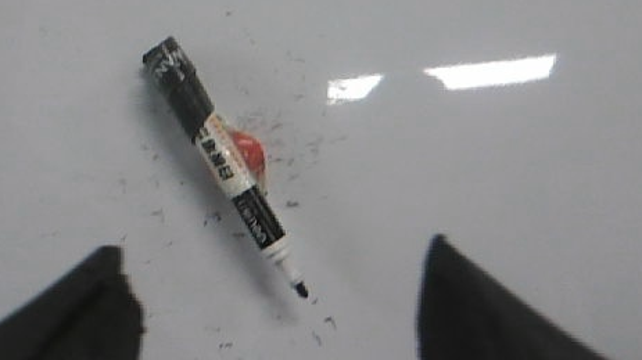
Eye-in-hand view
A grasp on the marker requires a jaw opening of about 16mm.
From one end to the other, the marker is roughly 132mm.
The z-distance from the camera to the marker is 318mm.
